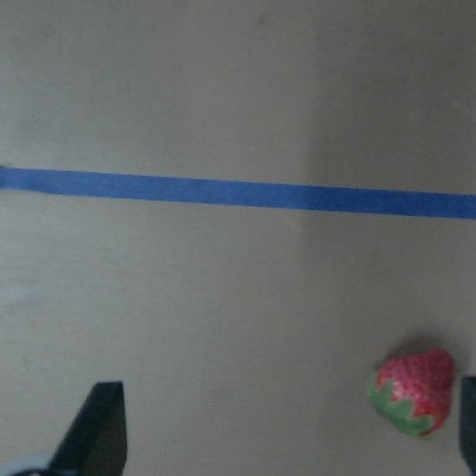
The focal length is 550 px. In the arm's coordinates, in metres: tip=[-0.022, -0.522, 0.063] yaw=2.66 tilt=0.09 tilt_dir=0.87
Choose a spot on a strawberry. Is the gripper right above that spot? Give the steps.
Strawberry: pixel (410, 393)
Going straight down, the gripper lands at: (281, 299)
Gap right in the picture ≈ 0.047 m
Gap up in the picture ≈ -0.028 m
Picture right, in the arm's axes = (cos(yaw), sin(yaw)) = (cos(2.66), sin(2.66)) = (-0.886, 0.463)
Picture up, in the arm's axes = (-sin(yaw), cos(yaw)) = (-0.463, -0.886)
Move = gap right × picture right + gap up × picture up = 0.047 × (-0.886, 0.463) + (-0.028) × (-0.463, -0.886) = (-0.029, 0.047) m
Goal = tip + move = (-0.022, -0.522) + (-0.029, 0.047) = (-0.051, -0.475) m
Length of the move = √((-0.029)² + 0.047²) = 0.055 m
Lined up (within 0.02 m)? 0.055 ≥ 0.02, so no
